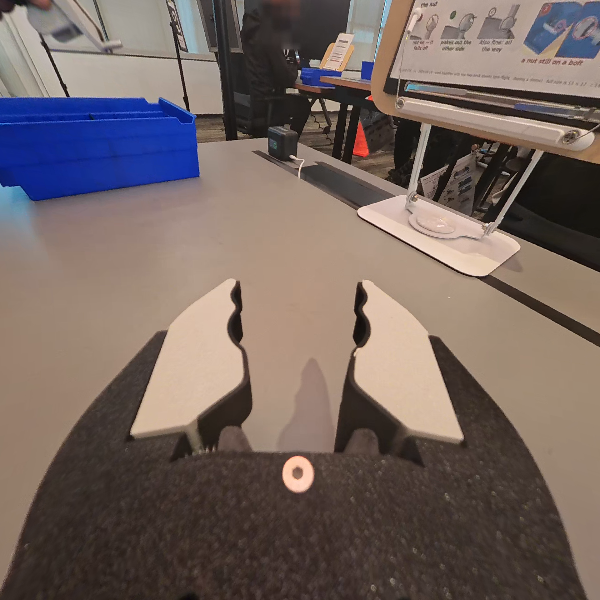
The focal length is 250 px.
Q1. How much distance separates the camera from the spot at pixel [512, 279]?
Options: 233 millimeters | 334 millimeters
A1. 334 millimeters

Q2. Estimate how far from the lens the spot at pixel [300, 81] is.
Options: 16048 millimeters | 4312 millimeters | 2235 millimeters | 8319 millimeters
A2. 2235 millimeters

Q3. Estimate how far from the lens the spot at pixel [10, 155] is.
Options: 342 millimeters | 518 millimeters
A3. 342 millimeters

